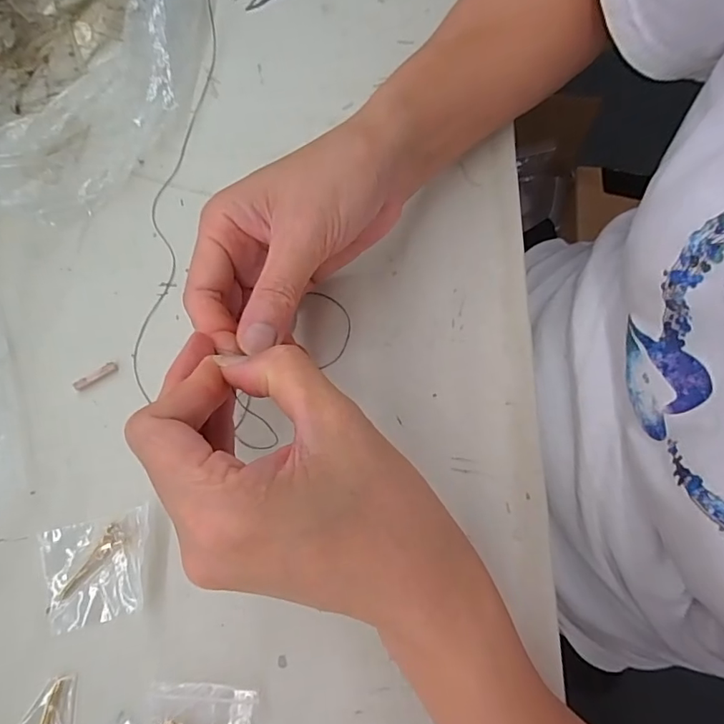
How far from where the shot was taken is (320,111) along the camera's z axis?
0.344 meters

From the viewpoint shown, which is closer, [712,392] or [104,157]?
[712,392]

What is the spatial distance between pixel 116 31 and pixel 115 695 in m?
0.411

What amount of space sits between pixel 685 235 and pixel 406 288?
136 millimetres

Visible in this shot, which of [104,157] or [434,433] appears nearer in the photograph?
[434,433]

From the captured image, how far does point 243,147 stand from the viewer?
0.333 m

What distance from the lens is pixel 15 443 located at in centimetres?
26.1

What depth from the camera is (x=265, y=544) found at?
0.146 meters

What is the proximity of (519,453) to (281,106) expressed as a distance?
10.55 inches

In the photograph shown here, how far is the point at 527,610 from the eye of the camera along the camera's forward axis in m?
0.246

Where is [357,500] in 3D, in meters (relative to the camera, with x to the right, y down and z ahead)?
(-0.002, 0.045, 0.160)

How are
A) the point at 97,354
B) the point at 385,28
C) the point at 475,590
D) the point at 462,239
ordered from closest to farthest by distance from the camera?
the point at 475,590 < the point at 97,354 < the point at 462,239 < the point at 385,28

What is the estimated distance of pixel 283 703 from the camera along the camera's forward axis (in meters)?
0.223

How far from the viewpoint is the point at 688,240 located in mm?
243

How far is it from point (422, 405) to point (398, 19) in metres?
0.285

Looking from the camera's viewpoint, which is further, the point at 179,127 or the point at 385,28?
the point at 385,28

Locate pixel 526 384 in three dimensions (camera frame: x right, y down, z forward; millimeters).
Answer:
(90, 13, 284)

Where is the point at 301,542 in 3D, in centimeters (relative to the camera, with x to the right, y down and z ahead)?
(-1.8, 5.5, 15.0)

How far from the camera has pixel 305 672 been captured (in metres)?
0.230

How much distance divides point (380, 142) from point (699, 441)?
20.2 centimetres

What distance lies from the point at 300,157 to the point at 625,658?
414 mm

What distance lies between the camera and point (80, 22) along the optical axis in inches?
14.11

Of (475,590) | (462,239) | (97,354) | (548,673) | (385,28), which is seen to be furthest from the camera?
(385,28)
